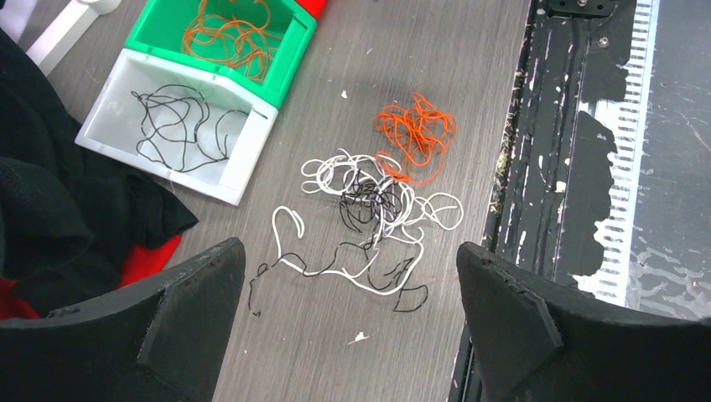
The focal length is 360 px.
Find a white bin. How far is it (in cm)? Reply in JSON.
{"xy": [176, 121], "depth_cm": 44.5}
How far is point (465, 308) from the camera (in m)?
0.138
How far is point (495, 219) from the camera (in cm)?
38.6
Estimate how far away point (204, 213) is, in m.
0.435
